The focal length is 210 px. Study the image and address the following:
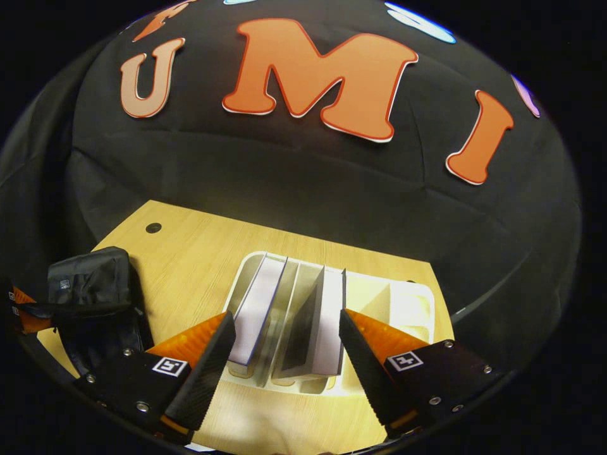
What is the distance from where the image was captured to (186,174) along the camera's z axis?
0.49 metres

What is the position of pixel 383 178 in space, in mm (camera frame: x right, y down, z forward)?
(182, -124, 422)

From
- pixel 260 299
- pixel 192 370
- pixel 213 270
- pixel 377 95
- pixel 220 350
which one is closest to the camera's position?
pixel 192 370

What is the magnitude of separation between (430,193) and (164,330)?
2.205ft

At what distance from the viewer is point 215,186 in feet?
1.71

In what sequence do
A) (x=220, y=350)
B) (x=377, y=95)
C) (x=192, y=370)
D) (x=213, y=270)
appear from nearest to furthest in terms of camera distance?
(x=192, y=370) → (x=220, y=350) → (x=377, y=95) → (x=213, y=270)

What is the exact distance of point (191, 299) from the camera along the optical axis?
1.154 feet

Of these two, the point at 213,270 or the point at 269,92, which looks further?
the point at 213,270

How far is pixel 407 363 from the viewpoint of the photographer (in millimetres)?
64

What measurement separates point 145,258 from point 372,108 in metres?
0.65

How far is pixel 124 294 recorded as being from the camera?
0.841 feet

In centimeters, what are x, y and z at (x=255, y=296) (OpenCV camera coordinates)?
(-4.5, 7.4, 18.0)

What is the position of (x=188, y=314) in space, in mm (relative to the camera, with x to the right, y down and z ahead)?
(-223, 197, 321)

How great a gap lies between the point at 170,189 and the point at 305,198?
43.8 cm

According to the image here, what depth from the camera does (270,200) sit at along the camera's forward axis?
1.734ft

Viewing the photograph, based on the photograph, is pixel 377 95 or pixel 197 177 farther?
pixel 197 177

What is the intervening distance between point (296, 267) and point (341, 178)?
0.26 m

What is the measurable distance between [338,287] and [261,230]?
0.42 meters

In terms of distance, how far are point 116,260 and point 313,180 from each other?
50.4 centimetres

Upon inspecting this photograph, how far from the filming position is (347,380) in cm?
26.2

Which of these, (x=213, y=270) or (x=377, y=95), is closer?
(x=377, y=95)

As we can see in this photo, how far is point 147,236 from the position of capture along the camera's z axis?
0.46 meters

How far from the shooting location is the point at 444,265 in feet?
1.99
